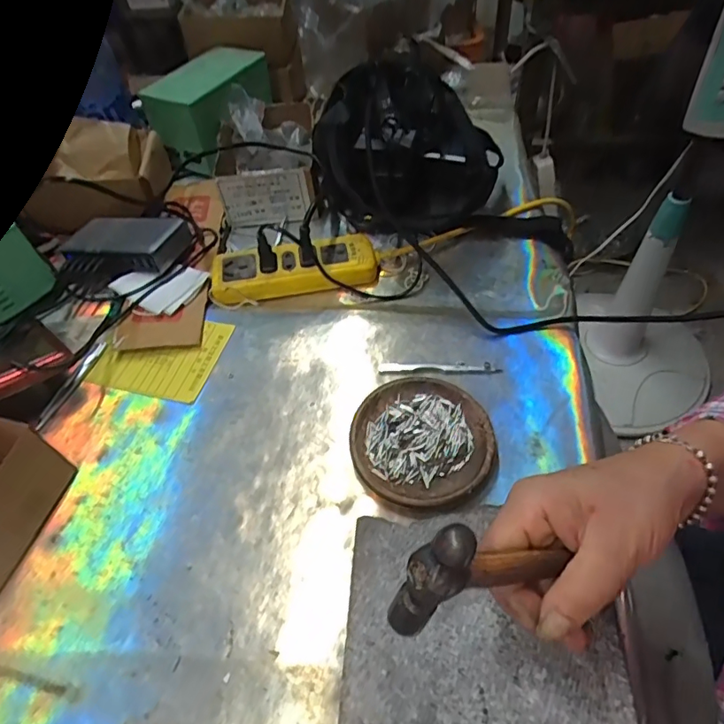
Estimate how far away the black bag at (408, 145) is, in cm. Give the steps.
Edge pixels: (313, 152), (501, 152)
True size parallel to the image plane ≈ 22.4 cm
Size in pixels = 501 - 313 = 188 px
Focal length ≈ 520 px
Depth = focal length · true size / size in pixels = 520 · 22.4 / 188 = 62.0 cm
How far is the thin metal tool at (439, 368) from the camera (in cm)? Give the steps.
Edge pixels: (377, 368), (501, 368)
True size parallel to the image plane ≈ 11.4 cm
Size in pixels = 501 - 377 = 124 px
Depth = focal length · true size / size in pixels = 520 · 11.4 / 124 = 47.8 cm
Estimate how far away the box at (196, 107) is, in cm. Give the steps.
Edge pixels: (150, 128), (266, 61)
True size parallel to the image plane ≈ 18.2 cm
Size in pixels = √((266 - 150)² + (128 - 61)²) = 134 px
Depth = focal length · true size / size in pixels = 520 · 18.2 / 134 = 70.6 cm
